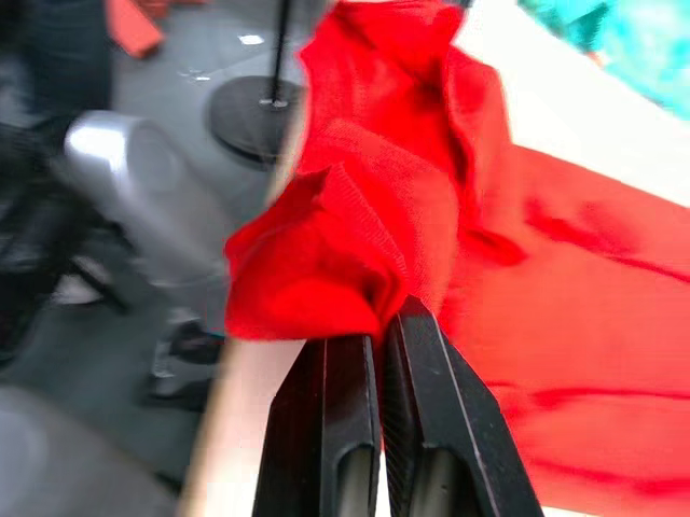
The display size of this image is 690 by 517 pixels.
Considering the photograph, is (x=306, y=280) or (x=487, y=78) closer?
(x=306, y=280)

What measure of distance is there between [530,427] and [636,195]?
19.3cm

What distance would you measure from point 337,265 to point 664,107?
42.7 cm

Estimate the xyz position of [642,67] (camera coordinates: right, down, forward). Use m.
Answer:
(0.281, -0.177, 0.396)

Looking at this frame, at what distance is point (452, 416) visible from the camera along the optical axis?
6.1cm

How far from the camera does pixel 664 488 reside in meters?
0.182

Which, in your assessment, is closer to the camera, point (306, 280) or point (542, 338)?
point (306, 280)

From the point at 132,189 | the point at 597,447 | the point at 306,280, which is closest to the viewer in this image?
the point at 306,280

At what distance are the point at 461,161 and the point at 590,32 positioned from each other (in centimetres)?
33.0

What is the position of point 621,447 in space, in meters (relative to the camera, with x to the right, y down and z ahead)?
(0.122, 0.086, 0.185)

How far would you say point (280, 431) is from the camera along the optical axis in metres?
0.062

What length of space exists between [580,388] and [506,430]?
0.528ft

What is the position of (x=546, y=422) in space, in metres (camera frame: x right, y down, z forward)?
(0.086, 0.072, 0.180)

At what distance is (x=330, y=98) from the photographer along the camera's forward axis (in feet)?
0.613

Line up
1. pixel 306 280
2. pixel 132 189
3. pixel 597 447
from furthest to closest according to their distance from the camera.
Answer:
pixel 132 189 > pixel 597 447 > pixel 306 280

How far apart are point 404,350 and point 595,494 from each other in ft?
0.535

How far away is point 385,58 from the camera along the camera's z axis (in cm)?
20.3

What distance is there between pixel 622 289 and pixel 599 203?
0.191 ft

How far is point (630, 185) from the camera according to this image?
292 millimetres

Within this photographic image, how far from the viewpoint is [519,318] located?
201 millimetres

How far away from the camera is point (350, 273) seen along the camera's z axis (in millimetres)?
77

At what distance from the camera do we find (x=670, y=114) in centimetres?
36.4

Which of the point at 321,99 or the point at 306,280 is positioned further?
the point at 321,99
